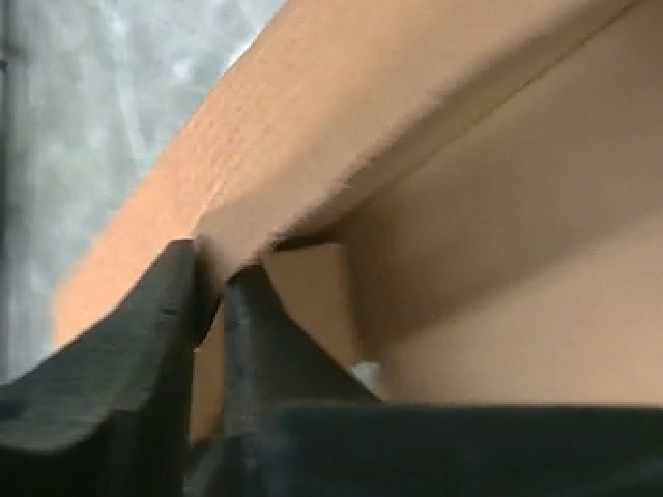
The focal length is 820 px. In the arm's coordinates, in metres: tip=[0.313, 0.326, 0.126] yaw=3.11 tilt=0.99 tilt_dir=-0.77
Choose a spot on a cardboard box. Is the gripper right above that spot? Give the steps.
Cardboard box: at (570, 96)
Spot straight below the gripper: (529, 159)
Gap right in the image ≈ 0.009 m
Gap up in the image ≈ 0.019 m
Image right, in the arm's axes = (cos(yaw), sin(yaw)) = (cos(3.11), sin(3.11)) = (-1.000, 0.032)
Image up, in the arm's axes = (-sin(yaw), cos(yaw)) = (-0.032, -1.000)
Move = gap right * image right + gap up * image up = 0.009 * (-1.000, 0.032) + 0.019 * (-0.032, -1.000) = (-0.010, -0.019) m
Goal = tip + move = (0.313, 0.326) + (-0.010, -0.019) = (0.303, 0.307) m
Length of the move = sqrt((-0.010)^2 + (-0.019)^2) = 0.021 m
Lined up (within 0.02 m)? 0.021 >= 0.02, so no
